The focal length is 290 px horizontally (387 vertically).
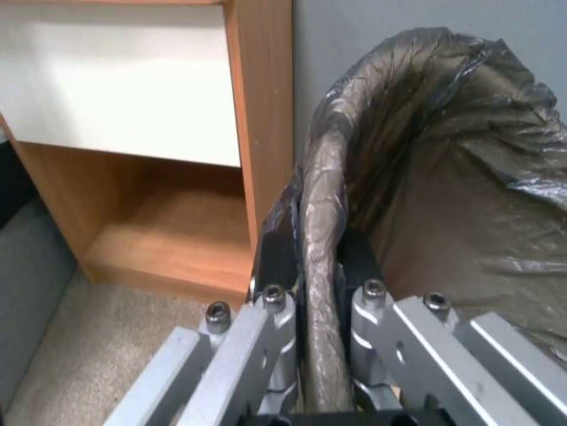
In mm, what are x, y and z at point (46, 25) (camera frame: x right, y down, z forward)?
(-240, -144, 289)

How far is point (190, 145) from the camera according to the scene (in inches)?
13.14

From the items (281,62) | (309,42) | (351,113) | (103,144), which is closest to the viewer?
(351,113)

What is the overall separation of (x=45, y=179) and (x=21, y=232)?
8.0 centimetres

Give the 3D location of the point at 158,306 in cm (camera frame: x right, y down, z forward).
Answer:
(-23.0, 12.7, 53.1)

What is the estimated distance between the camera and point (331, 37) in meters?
0.57

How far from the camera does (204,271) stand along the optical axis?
50.2 cm

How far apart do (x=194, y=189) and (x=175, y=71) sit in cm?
35.1

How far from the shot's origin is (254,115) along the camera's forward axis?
0.33 m

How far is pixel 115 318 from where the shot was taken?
0.52 m

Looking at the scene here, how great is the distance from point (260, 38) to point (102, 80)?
178 millimetres

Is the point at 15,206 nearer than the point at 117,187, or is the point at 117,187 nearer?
the point at 15,206

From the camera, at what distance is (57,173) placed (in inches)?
17.84

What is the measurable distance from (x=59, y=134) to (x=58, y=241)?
221mm

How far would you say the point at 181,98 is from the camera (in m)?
0.30

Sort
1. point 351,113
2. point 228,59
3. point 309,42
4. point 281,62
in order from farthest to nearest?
point 309,42, point 281,62, point 228,59, point 351,113

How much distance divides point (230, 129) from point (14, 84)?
0.27m

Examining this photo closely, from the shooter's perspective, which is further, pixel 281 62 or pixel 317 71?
pixel 317 71

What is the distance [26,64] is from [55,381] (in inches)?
14.42

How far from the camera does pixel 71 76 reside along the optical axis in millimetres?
317

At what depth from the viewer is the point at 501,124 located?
0.561ft

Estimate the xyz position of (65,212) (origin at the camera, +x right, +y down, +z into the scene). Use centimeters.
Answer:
(-36.3, -0.2, 47.8)

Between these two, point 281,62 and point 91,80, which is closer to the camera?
point 91,80
